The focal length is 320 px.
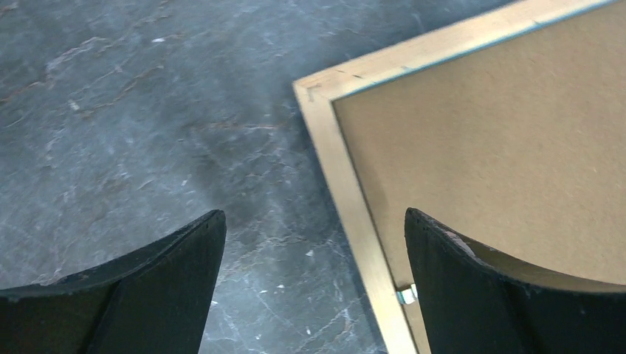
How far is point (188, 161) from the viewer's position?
179 mm

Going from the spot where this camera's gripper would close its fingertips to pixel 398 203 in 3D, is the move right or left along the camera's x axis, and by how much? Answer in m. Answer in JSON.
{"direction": "right", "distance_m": 0.045}

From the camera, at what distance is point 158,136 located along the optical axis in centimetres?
17.7

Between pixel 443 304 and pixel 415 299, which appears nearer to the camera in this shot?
pixel 443 304

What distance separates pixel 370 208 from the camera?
6.79 inches

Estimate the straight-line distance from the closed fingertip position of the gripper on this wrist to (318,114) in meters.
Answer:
0.051

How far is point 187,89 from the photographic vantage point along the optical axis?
6.89 inches

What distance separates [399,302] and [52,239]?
20.0cm

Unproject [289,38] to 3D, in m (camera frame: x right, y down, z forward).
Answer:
(-0.016, -0.076, 0.173)

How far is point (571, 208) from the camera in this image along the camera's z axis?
0.565 feet

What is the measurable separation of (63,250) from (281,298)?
0.129 metres

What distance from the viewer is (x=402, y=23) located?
17.3cm

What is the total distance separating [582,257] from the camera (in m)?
0.175

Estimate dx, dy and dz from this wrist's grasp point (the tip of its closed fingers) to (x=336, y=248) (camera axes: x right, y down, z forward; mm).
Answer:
(12, 22, 35)

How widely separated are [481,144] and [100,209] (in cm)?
21.5

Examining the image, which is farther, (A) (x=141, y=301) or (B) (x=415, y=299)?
(B) (x=415, y=299)

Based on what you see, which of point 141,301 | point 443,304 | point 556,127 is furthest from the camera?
point 556,127

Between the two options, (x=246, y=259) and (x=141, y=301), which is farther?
(x=246, y=259)

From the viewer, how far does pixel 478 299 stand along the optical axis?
79mm

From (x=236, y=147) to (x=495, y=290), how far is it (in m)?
0.143

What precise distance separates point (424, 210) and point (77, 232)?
0.197m

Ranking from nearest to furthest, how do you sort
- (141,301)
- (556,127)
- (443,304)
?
(141,301) → (443,304) → (556,127)

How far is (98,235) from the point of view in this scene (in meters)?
0.182

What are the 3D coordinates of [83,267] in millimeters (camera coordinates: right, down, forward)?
(-137, 52, 184)

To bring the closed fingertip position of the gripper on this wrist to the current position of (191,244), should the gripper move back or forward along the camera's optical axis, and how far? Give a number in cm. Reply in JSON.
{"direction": "back", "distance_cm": 4.2}

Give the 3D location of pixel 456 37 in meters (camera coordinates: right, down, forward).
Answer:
(0.069, -0.070, 0.157)

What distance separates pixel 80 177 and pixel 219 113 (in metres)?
0.088
